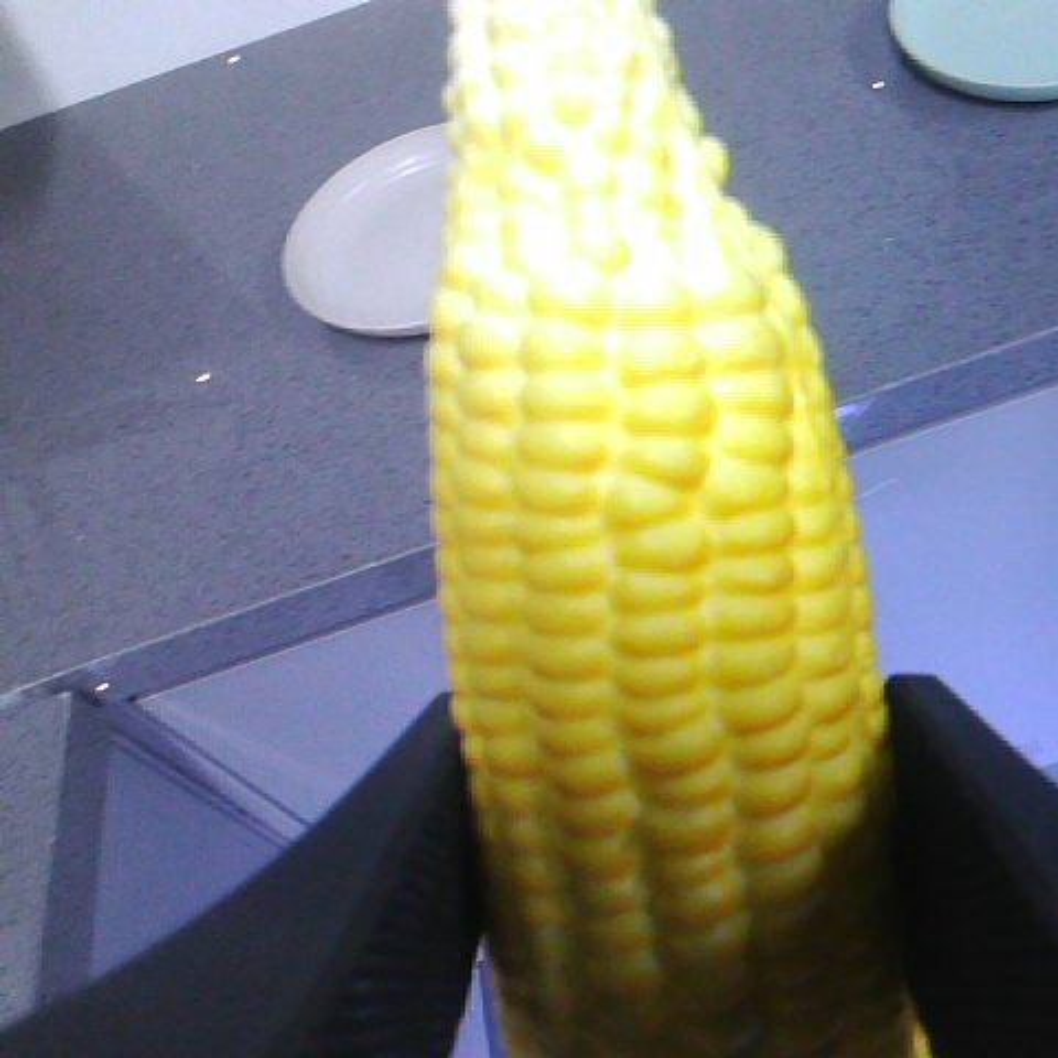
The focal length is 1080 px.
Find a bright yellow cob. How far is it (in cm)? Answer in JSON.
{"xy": [638, 552], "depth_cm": 8.9}
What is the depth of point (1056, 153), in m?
0.655
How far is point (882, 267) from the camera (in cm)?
63.1
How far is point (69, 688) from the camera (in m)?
0.590
